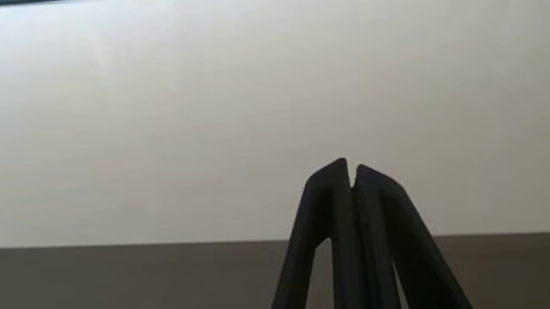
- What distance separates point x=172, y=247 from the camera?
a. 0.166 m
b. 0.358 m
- b
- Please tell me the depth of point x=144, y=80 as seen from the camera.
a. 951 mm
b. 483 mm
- b
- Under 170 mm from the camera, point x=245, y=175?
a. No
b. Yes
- a
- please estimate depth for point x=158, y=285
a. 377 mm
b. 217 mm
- a
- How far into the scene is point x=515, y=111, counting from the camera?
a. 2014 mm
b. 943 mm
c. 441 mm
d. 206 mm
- c
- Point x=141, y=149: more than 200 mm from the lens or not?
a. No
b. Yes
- b
